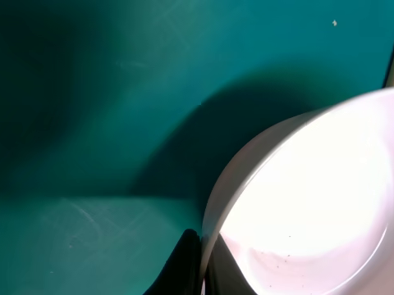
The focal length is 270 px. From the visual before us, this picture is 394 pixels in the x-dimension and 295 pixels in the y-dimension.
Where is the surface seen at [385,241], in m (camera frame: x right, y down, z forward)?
(0.091, 0.046, 0.126)

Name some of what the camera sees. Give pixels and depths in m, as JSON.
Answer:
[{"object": "bowl", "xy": [323, 188], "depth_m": 0.115}]

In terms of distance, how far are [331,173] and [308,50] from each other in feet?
0.17

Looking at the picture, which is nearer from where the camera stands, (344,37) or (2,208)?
(2,208)

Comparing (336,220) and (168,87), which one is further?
(336,220)

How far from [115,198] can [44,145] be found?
0.102 feet

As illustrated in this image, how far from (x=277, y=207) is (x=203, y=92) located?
5.7 cm

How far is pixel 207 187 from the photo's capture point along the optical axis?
0.376 feet

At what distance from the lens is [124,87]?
88 mm

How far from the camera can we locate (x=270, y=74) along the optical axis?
0.11 m

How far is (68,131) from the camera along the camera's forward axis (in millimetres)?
87

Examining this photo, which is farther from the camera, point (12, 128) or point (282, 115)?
point (282, 115)

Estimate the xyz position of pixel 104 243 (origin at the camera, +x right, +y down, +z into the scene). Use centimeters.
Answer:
(-3.7, 3.8, 10.6)

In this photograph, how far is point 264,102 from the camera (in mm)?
110

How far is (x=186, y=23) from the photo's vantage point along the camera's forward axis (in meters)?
0.09

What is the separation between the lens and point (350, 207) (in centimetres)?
12.1

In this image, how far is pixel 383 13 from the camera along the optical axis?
11.5cm

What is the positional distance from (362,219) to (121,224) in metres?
0.11
